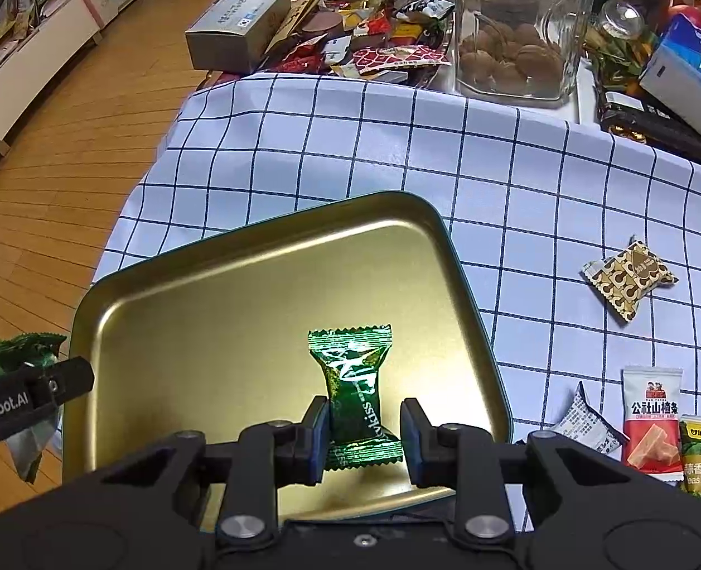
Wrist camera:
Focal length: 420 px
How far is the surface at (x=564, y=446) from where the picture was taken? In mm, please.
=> 76 millimetres
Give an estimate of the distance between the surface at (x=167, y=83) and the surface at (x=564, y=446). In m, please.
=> 1.326 metres
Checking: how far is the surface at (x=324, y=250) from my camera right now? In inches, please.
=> 12.4 inches
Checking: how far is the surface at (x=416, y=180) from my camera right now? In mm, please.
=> 314 millimetres
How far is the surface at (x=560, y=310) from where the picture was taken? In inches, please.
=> 10.4 inches
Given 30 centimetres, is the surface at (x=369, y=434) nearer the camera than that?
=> Yes
